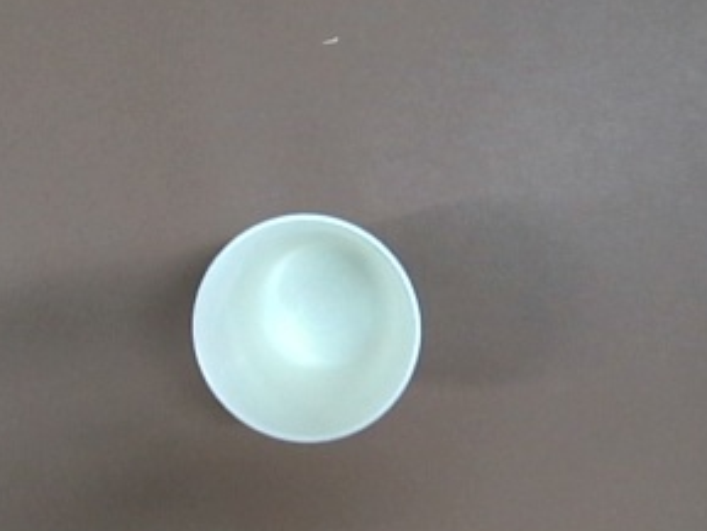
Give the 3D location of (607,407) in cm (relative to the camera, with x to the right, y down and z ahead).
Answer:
(10.3, 5.8, 39.2)

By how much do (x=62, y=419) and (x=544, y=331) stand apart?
209 mm

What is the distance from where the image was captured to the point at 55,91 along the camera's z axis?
39.7 centimetres

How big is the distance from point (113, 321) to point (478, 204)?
0.16 m

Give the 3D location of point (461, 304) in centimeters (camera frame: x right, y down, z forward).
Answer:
(4.4, 1.6, 39.3)

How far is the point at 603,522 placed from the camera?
394 millimetres

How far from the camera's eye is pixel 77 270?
0.40 metres

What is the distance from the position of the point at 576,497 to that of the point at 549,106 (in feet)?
0.53

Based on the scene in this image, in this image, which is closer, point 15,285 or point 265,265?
point 265,265

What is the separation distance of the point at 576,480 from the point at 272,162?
0.18 metres

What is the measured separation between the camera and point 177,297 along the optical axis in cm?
39.9

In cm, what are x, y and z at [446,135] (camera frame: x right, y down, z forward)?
(3.7, -5.2, 39.0)

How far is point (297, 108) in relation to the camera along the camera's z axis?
39.2cm

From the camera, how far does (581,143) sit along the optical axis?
1.271 feet

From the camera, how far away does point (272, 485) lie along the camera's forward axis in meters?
0.40

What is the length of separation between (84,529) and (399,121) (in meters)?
0.22

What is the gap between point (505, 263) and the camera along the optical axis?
15.41 inches

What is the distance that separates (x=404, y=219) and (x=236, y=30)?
104 mm

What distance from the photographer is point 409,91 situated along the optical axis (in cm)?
39.0
